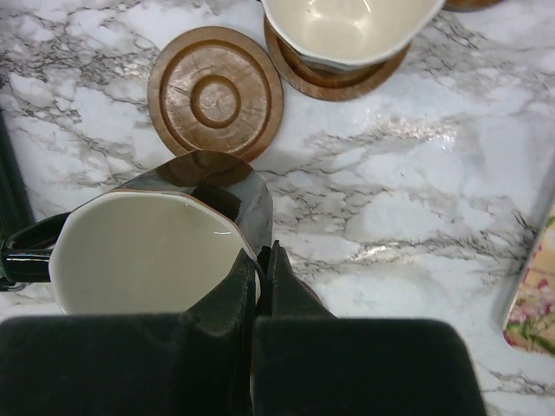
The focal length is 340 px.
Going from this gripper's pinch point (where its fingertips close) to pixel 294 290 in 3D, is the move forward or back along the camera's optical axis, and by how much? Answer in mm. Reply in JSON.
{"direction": "back", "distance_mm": 55}

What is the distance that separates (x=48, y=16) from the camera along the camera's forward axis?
0.895 ft

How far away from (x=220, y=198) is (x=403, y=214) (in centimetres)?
20.6

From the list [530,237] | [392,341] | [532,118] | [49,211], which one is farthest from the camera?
[49,211]

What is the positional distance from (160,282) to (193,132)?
149 millimetres

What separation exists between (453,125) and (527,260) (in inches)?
5.06

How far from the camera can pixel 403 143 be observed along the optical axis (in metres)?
0.274

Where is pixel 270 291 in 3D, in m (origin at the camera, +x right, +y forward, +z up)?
(-0.002, 0.094, -0.023)

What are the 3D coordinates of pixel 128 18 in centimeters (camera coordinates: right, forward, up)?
(-12.0, 26.7, 15.2)

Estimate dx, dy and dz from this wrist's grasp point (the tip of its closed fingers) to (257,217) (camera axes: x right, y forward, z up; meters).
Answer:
(-0.004, 0.004, 0.016)

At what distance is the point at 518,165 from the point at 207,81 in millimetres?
256

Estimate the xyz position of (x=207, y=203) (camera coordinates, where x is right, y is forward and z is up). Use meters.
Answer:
(-0.025, 0.118, 0.002)

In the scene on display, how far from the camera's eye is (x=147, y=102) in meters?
0.274

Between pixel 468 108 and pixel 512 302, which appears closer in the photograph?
pixel 468 108

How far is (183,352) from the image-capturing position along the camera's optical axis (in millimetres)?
37

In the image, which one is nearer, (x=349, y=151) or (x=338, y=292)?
(x=349, y=151)

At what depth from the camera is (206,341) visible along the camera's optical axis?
42 millimetres

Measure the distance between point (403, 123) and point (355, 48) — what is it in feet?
0.226

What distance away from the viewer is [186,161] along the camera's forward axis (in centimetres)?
16.8

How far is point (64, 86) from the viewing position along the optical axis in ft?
0.942

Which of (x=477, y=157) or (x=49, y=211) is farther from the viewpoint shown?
(x=49, y=211)

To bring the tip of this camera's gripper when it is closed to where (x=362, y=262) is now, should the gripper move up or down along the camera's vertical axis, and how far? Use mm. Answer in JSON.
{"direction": "down", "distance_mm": 27}

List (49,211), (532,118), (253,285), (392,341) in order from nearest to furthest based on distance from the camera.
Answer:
(392,341)
(253,285)
(532,118)
(49,211)

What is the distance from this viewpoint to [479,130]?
0.265 meters

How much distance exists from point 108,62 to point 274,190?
0.567ft

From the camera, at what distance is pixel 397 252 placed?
0.300 meters

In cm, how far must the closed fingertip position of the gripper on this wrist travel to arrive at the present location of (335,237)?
16.2
